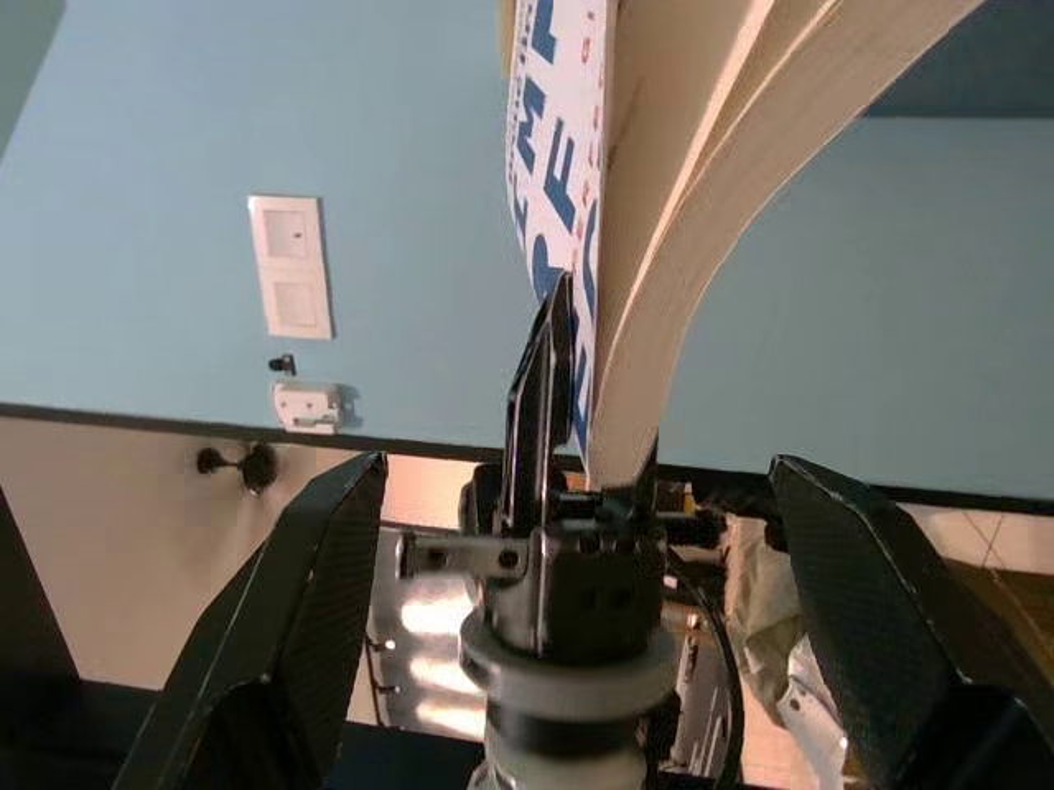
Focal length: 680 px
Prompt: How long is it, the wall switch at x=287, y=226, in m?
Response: 0.157 metres

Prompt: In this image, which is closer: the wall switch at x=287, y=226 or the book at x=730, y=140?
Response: The book

